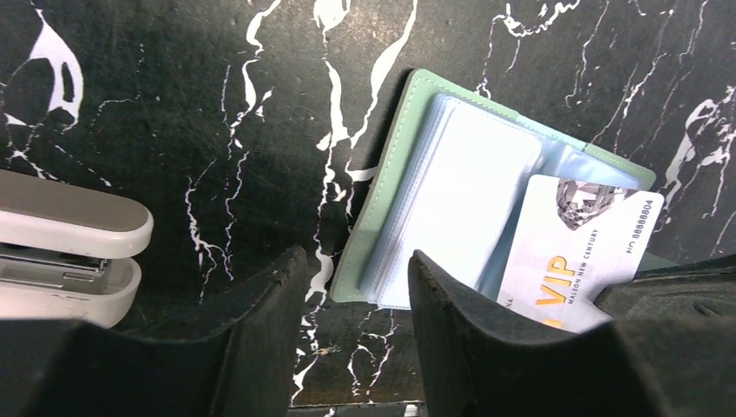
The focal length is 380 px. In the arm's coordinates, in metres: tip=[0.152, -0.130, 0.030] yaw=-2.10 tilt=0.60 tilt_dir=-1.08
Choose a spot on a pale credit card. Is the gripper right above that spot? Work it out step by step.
Pale credit card: pixel (586, 221)
Spot straight below the gripper: (346, 243)
Gap right in the picture ≈ 0.100 m
Gap up in the picture ≈ 0.009 m
Picture right, in the arm's axes = (cos(yaw), sin(yaw)) = (cos(-2.10), sin(-2.10)) = (-0.505, -0.863)
Picture up, in the arm's axes = (-sin(yaw), cos(yaw)) = (0.863, -0.505)
Move = gap right * picture right + gap up * picture up = 0.100 * (-0.505, -0.863) + 0.009 * (0.863, -0.505) = (-0.043, -0.091) m
New position = tip + move = (0.152, -0.130) + (-0.043, -0.091) = (0.109, -0.221) m
Length of the move = sqrt((-0.043)^2 + (-0.091)^2) = 0.101 m
Lined up (within 0.02 m)? 0.101 >= 0.02, so no
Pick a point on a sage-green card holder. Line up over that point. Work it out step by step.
Sage-green card holder: pixel (428, 86)
Spot straight below the gripper: (346, 243)
Gap right in the picture ≈ 0.033 m
Gap up in the picture ≈ 0.064 m
Picture right, in the arm's axes = (cos(yaw), sin(yaw)) = (cos(-2.10), sin(-2.10)) = (-0.505, -0.863)
Picture up, in the arm's axes = (-sin(yaw), cos(yaw)) = (0.863, -0.505)
Move = gap right * picture right + gap up * picture up = 0.033 * (-0.505, -0.863) + 0.064 * (0.863, -0.505) = (0.039, -0.061) m
New position = tip + move = (0.152, -0.130) + (0.039, -0.061) = (0.191, -0.191) m
Length of the move = sqrt(0.039^2 + (-0.061)^2) = 0.072 m
Lined up already (within 0.02 m)? 0.072 >= 0.02, so no
